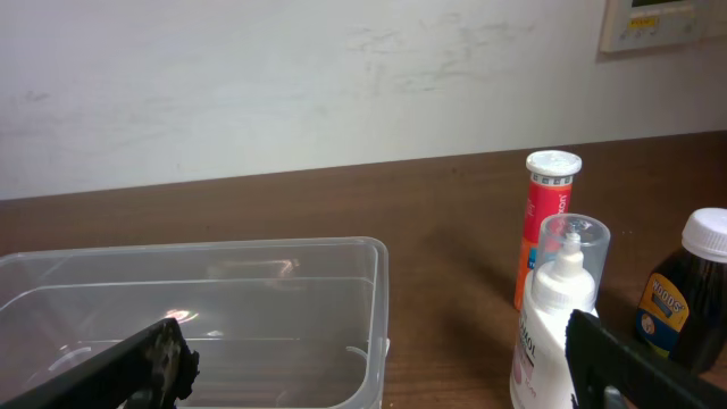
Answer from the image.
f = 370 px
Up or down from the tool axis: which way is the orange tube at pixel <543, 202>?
In the tool frame, pointing straight at the orange tube at pixel <543, 202> requires the gripper to move down.

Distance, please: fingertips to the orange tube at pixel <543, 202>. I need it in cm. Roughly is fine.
The distance from the fingertips to the orange tube at pixel <543, 202> is 21 cm.

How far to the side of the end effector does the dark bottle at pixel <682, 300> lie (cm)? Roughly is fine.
The lateral offset of the dark bottle at pixel <682, 300> from the gripper fingertips is 20 cm right.

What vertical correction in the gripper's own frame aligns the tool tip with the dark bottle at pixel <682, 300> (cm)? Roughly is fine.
In the end effector's frame, the vertical correction needed to align with the dark bottle at pixel <682, 300> is 8 cm down.

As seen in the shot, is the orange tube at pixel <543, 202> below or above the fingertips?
The orange tube at pixel <543, 202> appears above the fingertips in the shot.

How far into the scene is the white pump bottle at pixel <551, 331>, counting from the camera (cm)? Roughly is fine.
Along the camera's viewing axis, the white pump bottle at pixel <551, 331> is 18 cm out.

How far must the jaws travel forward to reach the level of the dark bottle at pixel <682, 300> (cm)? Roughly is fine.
Along the tool axis, the dark bottle at pixel <682, 300> sits beyond the tool tip by 11 cm.

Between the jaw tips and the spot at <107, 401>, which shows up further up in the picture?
In the picture, the jaw tips appear further up.

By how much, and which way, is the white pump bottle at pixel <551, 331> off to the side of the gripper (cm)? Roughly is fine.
The lateral move that lines the hand up with the white pump bottle at pixel <551, 331> is 9 cm right.

